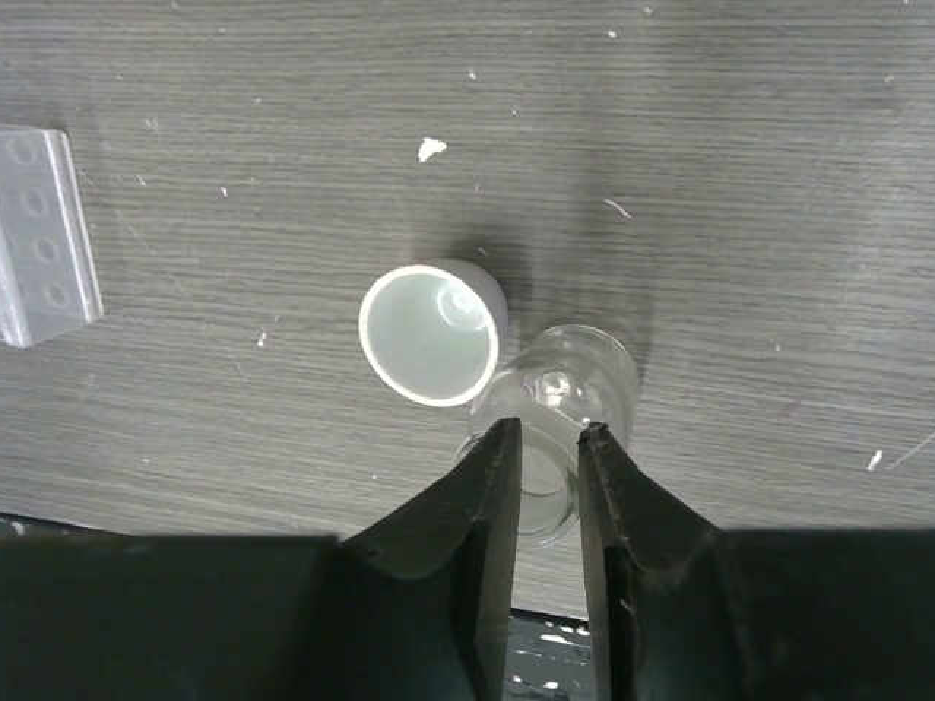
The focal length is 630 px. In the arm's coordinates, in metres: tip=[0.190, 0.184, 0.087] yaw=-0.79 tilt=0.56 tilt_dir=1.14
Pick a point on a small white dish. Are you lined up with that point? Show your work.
Small white dish: pixel (436, 303)
Spot straight below the gripper: (590, 350)
Error right in the image ≈ -0.050 m
Error up in the image ≈ 0.015 m
Image right, in the arm's axes = (cos(yaw), sin(yaw)) = (cos(-0.79), sin(-0.79)) = (0.704, -0.710)
Image up, in the arm's axes = (-sin(yaw), cos(yaw)) = (0.710, 0.704)
Move = error right × image right + error up × image up = -0.050 × (0.704, -0.710) + 0.015 × (0.710, 0.704) = (-0.025, 0.046) m
New position = tip + move = (0.190, 0.184) + (-0.025, 0.046) = (0.165, 0.230) m
Distance to move = √((-0.025)² + 0.046²) = 0.052 m
Lined up (within 0.02 m)? 0.052 ≥ 0.02, so no
